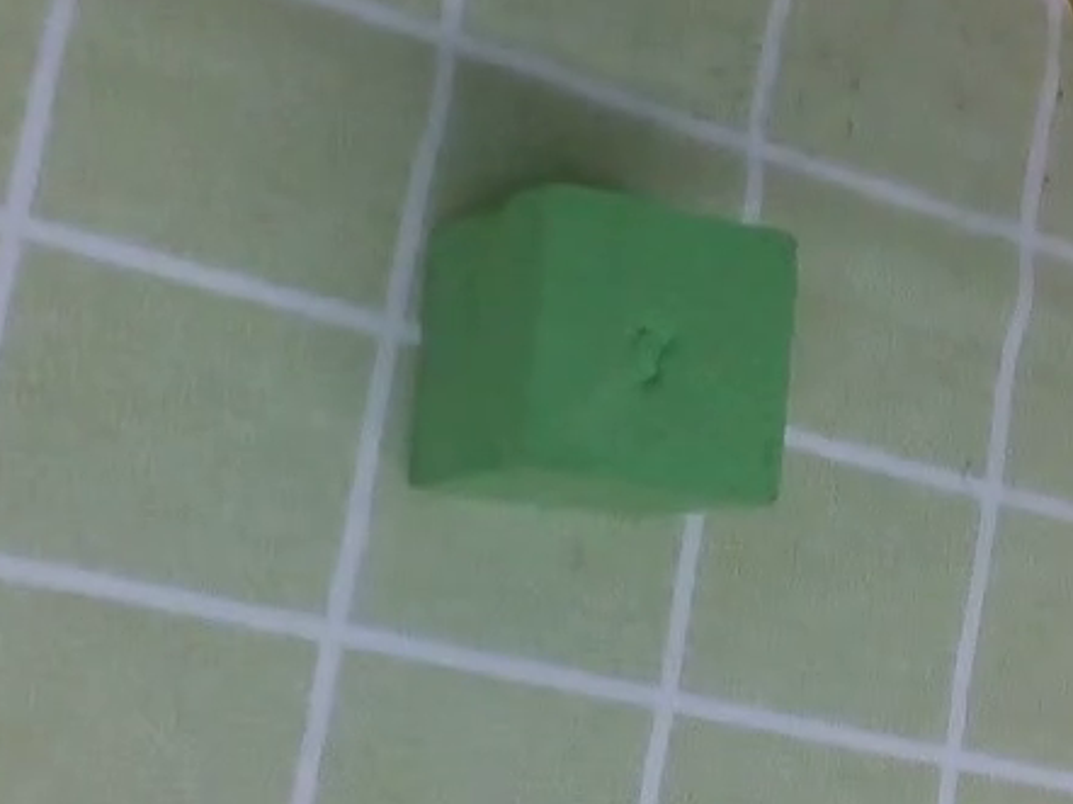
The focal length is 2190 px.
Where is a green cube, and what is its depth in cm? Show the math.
Position in the image: (603, 377)
Opposite edges: (422, 333), (787, 366)
Span in pixels = √((787 - 422)² + (366 - 333)²) = 366 px
Real span ≈ 4.7 cm
Distance from the camera = focal length × real span / span in pixels = 2190 × 4.7 / 366 = 28.1 cm
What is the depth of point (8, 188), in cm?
26.0
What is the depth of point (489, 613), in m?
0.287
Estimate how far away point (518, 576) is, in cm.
28.9
